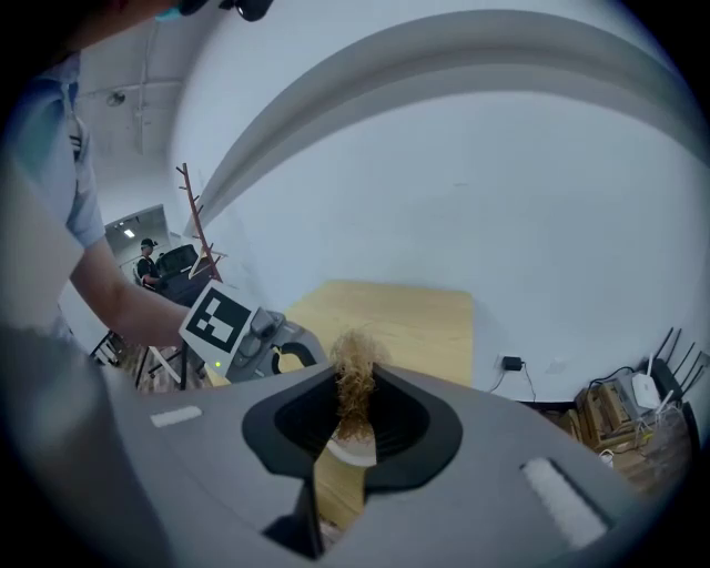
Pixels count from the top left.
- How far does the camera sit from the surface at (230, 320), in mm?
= 146
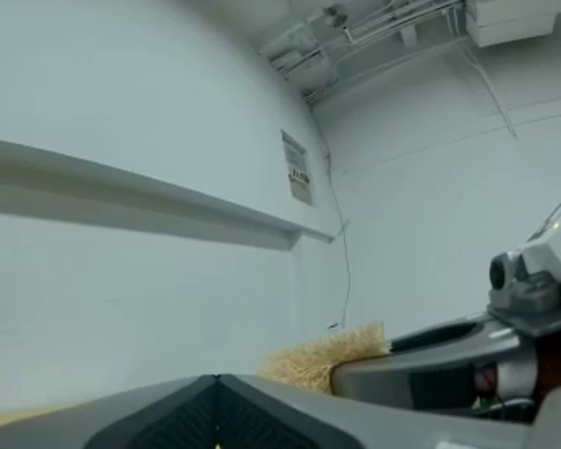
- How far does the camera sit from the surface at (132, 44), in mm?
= 782
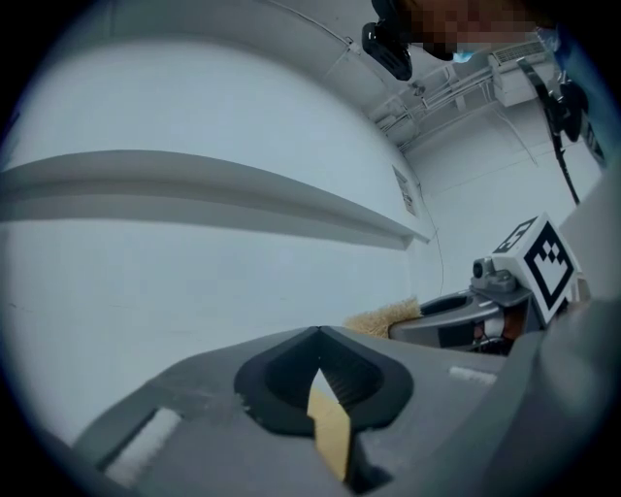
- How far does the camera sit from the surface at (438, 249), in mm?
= 1591
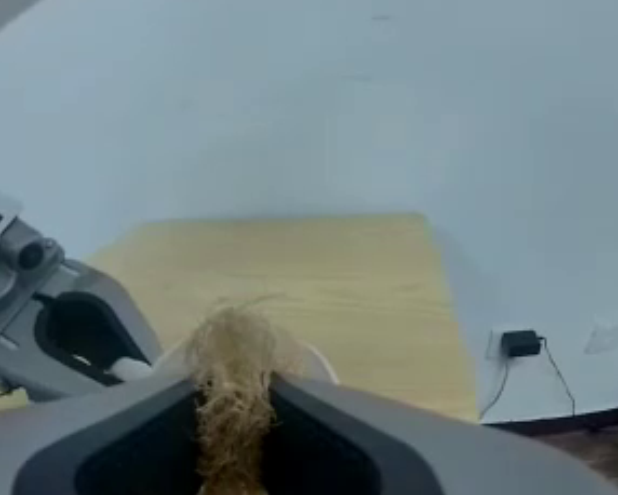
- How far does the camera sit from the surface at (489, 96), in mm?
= 475
